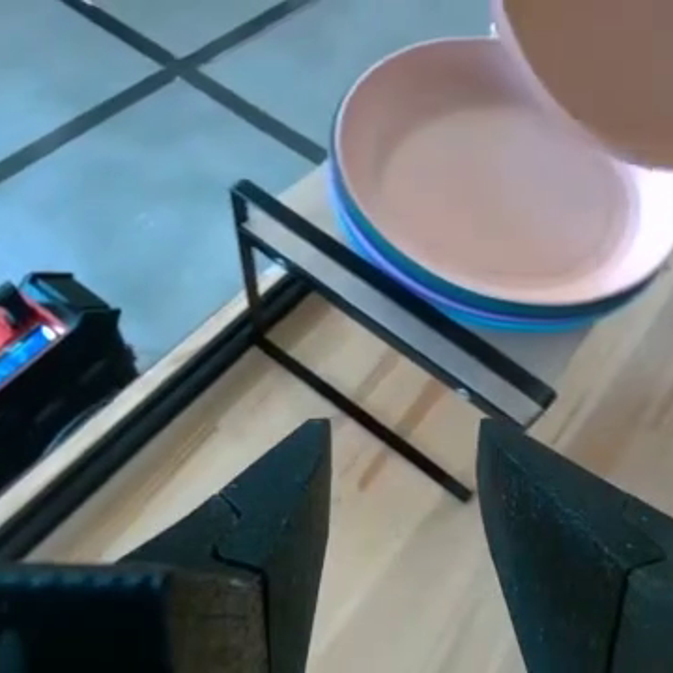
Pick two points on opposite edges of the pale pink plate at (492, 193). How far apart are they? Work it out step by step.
Physical span ~ 18.8 cm
Edges: (357, 81), (638, 284)
Apparent span = sqrt((638 - 357)**2 + (284 - 81)**2) = 347 px
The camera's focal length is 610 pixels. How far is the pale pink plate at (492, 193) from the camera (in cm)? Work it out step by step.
Depth = focal length * physical span / apparent span = 610 * 18.8 / 347 = 33.0 cm
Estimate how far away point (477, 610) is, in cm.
39.4
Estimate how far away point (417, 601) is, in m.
0.395
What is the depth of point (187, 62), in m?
2.090
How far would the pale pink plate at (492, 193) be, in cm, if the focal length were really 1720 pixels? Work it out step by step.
Depth = focal length * physical span / apparent span = 1720 * 18.8 / 347 = 93.2 cm
